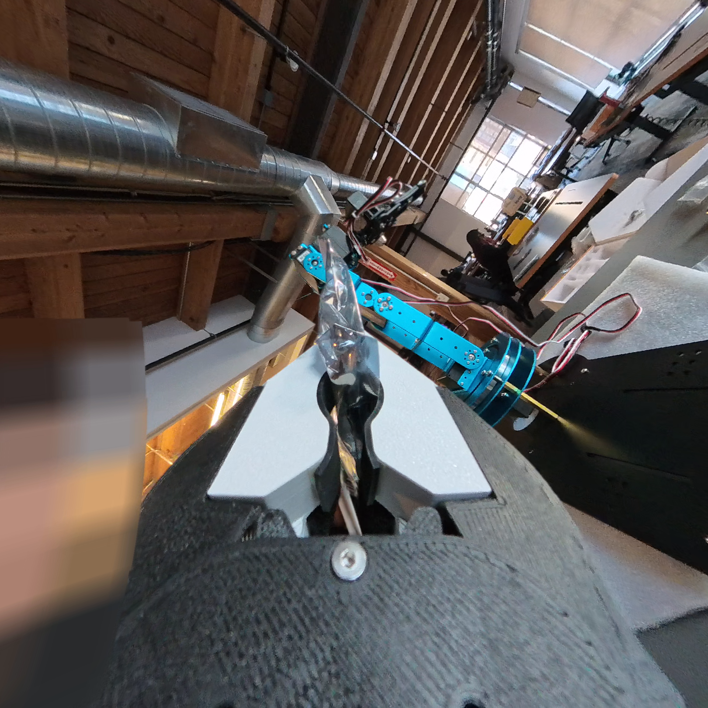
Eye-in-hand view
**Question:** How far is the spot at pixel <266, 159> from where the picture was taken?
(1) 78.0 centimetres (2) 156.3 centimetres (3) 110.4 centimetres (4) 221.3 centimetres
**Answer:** 4

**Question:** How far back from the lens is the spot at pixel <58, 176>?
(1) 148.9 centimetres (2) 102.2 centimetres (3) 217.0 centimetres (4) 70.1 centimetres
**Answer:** 1

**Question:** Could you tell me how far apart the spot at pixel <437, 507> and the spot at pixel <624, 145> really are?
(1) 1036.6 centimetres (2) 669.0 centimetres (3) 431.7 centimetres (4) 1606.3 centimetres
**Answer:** 2

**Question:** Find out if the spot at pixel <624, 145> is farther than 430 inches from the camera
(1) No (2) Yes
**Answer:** 1

